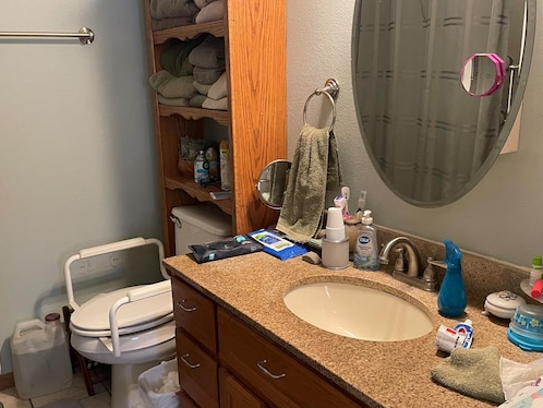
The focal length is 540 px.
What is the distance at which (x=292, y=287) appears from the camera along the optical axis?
1.43 meters

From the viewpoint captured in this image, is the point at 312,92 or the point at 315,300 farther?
the point at 312,92

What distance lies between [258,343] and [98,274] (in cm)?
146

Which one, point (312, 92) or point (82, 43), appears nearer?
point (312, 92)

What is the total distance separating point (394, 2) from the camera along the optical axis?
1.44m

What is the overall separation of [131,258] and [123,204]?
10.5 inches

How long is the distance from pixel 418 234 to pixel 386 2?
63 cm

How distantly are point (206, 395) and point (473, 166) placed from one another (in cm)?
99

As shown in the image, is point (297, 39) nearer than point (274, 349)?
No

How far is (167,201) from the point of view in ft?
7.84

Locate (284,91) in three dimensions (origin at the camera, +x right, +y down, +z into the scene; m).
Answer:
(0.04, -0.38, 1.85)

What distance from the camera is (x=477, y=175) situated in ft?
4.26

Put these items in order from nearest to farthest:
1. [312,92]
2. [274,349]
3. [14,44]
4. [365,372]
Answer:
[365,372]
[274,349]
[312,92]
[14,44]

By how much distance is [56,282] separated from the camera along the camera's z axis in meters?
2.40

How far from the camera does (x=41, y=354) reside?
230 centimetres

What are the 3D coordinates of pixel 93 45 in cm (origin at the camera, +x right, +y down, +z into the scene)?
(-75, -66, 227)

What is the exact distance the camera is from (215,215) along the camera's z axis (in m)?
2.19

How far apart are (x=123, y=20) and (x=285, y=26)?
874mm

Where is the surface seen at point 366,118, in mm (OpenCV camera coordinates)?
(275, -246, 1568)

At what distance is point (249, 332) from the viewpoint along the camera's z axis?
1293mm

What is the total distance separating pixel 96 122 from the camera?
7.67ft

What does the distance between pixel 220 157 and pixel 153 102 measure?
0.52 metres

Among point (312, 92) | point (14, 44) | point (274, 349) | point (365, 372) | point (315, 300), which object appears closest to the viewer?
point (365, 372)
